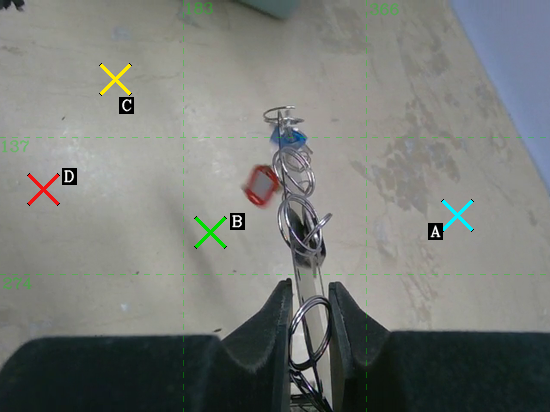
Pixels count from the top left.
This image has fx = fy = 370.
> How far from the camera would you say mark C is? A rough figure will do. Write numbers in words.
thirty-six centimetres
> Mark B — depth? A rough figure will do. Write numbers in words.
thirty-five centimetres
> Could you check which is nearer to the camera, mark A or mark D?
mark D
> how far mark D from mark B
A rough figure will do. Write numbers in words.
thirteen centimetres
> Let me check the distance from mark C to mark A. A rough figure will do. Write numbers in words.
forty-two centimetres
